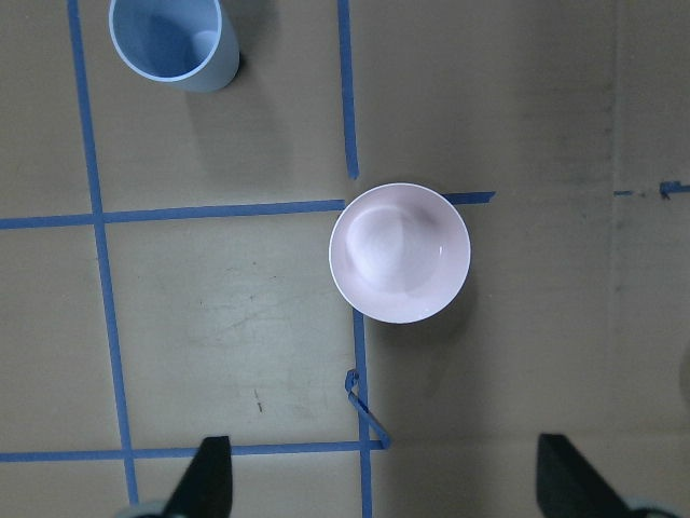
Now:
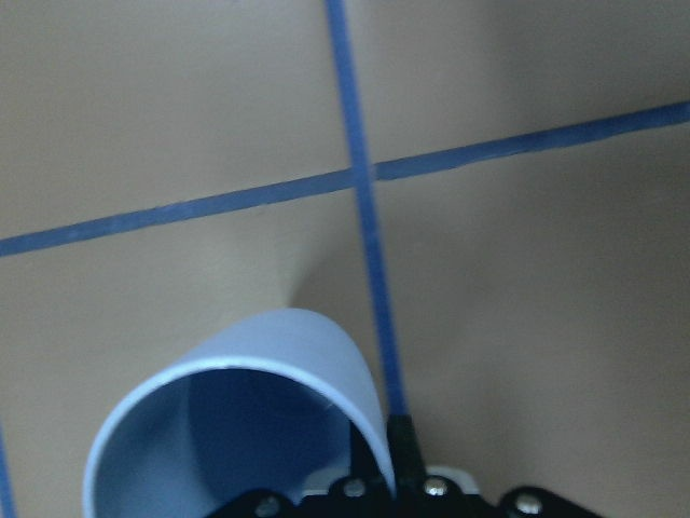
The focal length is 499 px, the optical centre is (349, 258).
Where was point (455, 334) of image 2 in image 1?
[383, 30]
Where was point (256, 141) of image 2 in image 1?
out of view
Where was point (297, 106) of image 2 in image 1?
out of view
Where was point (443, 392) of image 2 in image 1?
[372, 66]
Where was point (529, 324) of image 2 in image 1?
[426, 28]
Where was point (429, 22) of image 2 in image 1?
out of view
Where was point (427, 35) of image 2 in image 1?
out of view
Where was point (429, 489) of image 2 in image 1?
on the gripper
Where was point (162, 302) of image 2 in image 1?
out of view
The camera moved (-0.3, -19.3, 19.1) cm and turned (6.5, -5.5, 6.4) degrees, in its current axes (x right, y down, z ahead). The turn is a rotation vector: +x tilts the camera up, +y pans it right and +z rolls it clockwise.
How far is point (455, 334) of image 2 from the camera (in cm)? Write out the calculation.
Match in image 1: (383, 30)
Lens distortion: small
Corrected for the turn = (383, 30) rotated by (-6.5, 5.5, -6.4) degrees = (407, 89)
Shift in y = 89 - 334 = -245 px
Pixels from centre = 89 - 258 = -169 px
Depth = (focal length * move down - pixels from centre * move ahead) / shift = (499 * (-19.3) - (-169) * 19.1) / (-245) = (-9630.7 - (-3227.9)) / (-245) = -6402.8 / (-245) = 26.1 cm
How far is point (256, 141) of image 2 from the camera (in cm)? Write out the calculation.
Match in image 1: out of view, so can't triangulate
Estimated depth ≈ 26.5 cm
